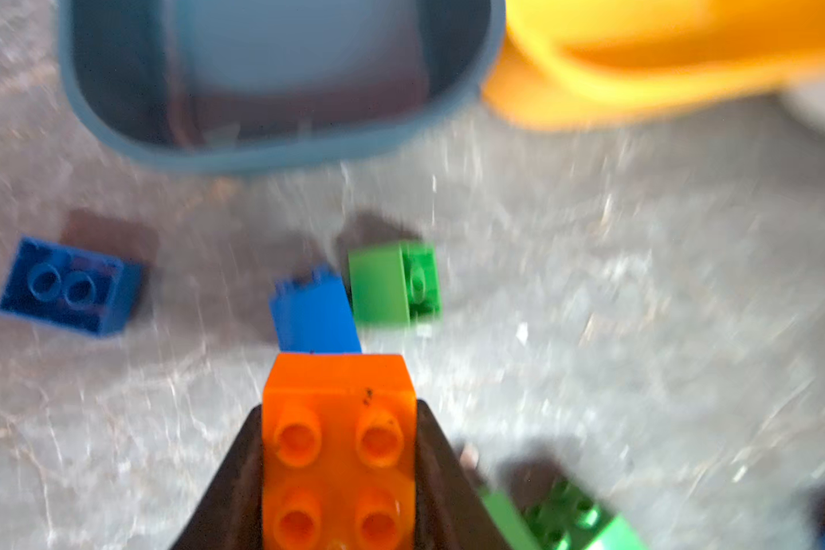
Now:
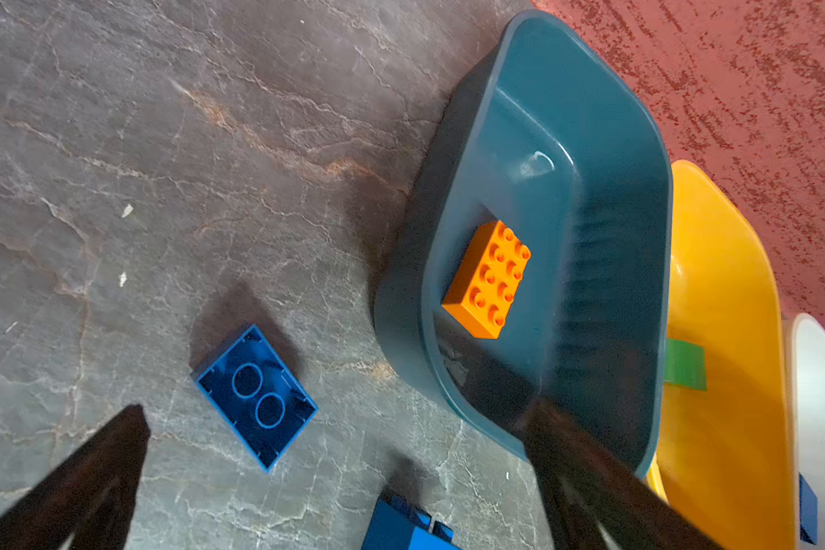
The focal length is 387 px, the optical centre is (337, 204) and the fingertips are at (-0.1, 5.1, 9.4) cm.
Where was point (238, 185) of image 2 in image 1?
out of view
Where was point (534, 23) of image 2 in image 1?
out of view
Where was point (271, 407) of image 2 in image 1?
[82, 289]
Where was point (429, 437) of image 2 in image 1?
[310, 207]
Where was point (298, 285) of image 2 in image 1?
[93, 177]
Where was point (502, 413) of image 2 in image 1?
[371, 116]
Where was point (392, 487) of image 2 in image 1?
[289, 275]
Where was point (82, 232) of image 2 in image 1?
out of view
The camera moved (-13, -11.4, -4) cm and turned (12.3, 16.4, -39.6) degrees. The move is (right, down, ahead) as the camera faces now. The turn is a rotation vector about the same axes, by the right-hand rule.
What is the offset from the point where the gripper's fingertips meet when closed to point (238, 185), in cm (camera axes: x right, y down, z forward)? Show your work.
Same point in image 1: out of view, so can't triangulate
Depth ~ 20.6 cm
Right of the camera = (x - centre x) * depth / focal length = (238 - 337) * 20.6 / 387 = -5.3 cm
Down from the camera = (y - centre y) * depth / focal length = (185 - 204) * 20.6 / 387 = -1.0 cm
Offset = (right, down, depth) - fingertips = (-5.3, -1.0, 20.6) - (-0.1, 5.1, 9.4) = (-5.2, -6.1, 11.2) cm
Would closing now pinch that exact spot? no
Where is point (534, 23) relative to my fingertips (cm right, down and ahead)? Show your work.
Same point in image 1: out of view, so can't triangulate
Depth ~ 25.0 cm
Right of the camera ~ 12.8 cm
Down from the camera ~ -10.9 cm
Offset = (right, down, depth) - fingertips = (12.8, -10.9, 25.0) - (-0.1, 5.1, 9.4) = (12.9, -16.0, 15.6) cm
Would closing now pinch that exact spot? no
